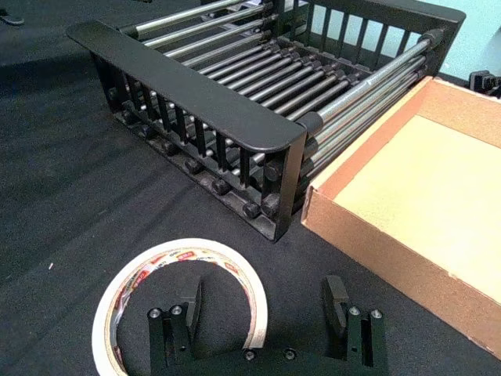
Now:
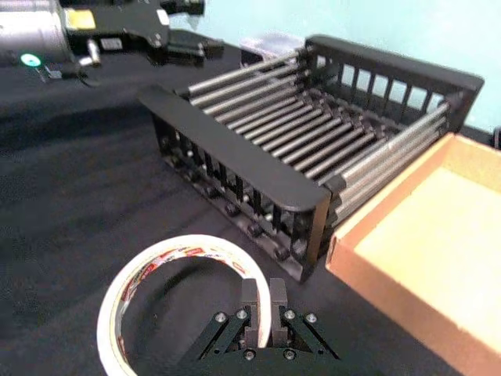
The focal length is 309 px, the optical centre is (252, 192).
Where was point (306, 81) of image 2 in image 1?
[273, 28]
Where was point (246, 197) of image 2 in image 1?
[209, 152]
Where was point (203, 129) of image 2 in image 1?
[153, 66]
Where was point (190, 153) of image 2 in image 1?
[144, 106]
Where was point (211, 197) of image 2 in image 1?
[170, 153]
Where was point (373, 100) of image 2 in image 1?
[346, 47]
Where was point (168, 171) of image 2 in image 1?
[119, 129]
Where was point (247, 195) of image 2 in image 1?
[211, 149]
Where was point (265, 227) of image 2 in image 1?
[232, 182]
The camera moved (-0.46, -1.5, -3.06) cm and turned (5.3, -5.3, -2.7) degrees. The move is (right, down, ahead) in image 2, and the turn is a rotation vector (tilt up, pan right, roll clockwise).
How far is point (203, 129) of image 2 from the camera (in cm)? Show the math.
In image 1: (153, 66)
Lens distortion: small
With the camera's turn undone = (153, 66) rotated by (-5.3, 5.3, 2.7) degrees = (191, 97)
Parallax in y = 97 - 129 = -32 px
Pixels from centre = 97 - 192 = -95 px
Depth = (focal length × move down - pixels from centre × move ahead) / parallax = (309 × (-1.5) - (-95) × (-3.06)) / (-32) = (-463.5 - 290.7) / (-32) = -754.2 / (-32) = 23.6 cm
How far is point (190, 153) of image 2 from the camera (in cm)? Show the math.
In image 1: (144, 106)
Lens distortion: small
With the camera's turn undone = (144, 106) rotated by (-5.3, 5.3, 2.7) degrees = (180, 134)
Parallax in y = 134 - 153 = -19 px
Pixels from centre = 134 - 192 = -58 px
Depth = (focal length × move down - pixels from centre × move ahead) / parallax = (309 × (-1.5) - (-58) × (-3.06)) / (-19) = (-463.5 - 177.48) / (-19) = -640.98 / (-19) = 33.7 cm
